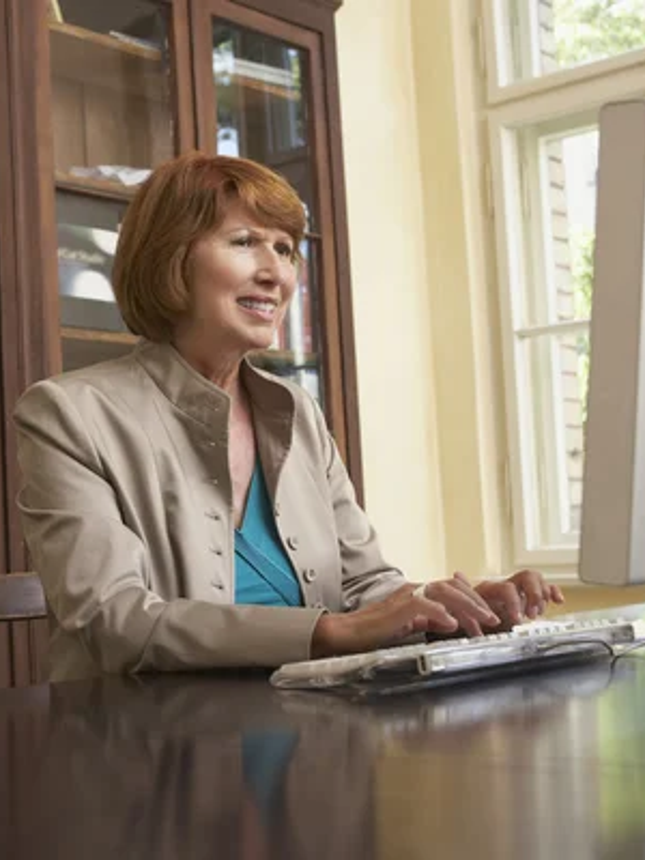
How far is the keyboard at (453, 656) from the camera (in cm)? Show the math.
Opposite edges: (279, 688), (635, 633)
Actual size ≈ 27.4 cm
Apparent size = sqrt((635 - 279)^2 + (688 - 633)^2) = 360 px
Focal length ≈ 1310 px
Distance = focal length * actual size / apparent size = 1310 * 27.4 / 360 = 99.7 cm
